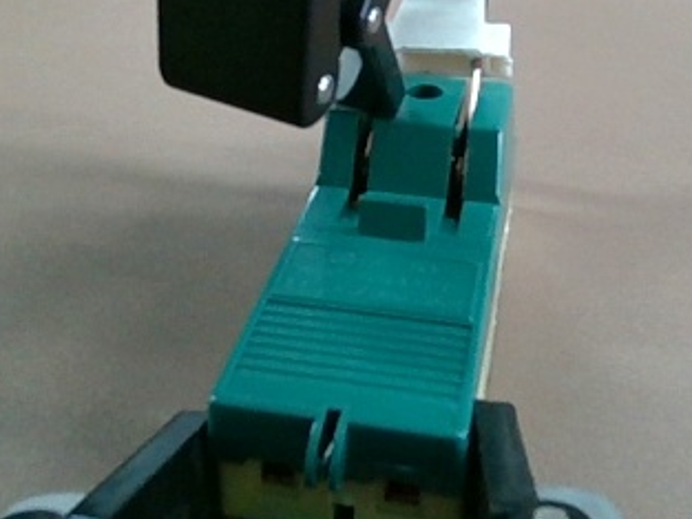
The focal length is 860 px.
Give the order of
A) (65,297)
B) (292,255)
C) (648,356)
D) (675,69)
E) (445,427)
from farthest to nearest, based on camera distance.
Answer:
(675,69), (65,297), (648,356), (292,255), (445,427)

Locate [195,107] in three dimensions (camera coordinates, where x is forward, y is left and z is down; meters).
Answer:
(0.304, 0.053, -0.054)

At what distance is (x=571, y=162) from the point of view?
270mm

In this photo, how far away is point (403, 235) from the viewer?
0.177 meters

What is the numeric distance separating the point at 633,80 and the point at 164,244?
0.196m

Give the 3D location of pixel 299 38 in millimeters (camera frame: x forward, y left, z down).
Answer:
(146, 8, -38)

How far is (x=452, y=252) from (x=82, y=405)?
0.083 meters

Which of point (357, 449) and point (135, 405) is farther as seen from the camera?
point (135, 405)

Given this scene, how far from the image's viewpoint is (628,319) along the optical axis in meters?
0.206

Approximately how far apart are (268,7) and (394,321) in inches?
2.37

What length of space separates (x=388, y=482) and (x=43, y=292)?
111 millimetres

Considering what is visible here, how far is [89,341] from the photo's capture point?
202 millimetres

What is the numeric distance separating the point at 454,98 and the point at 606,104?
0.432 feet

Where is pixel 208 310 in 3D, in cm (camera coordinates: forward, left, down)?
(21.0, 3.2, 1.2)

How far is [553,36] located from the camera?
0.363 metres

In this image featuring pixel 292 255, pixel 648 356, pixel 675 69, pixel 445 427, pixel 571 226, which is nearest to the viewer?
pixel 445 427

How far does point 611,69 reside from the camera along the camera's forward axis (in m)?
0.332

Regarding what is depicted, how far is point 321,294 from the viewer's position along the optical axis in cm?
16.4

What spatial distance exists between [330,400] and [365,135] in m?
0.071

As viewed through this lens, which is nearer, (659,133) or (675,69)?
(659,133)

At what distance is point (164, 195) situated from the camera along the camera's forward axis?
0.833 feet

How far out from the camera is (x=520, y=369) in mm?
192

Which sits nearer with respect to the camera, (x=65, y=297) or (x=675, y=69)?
(x=65, y=297)
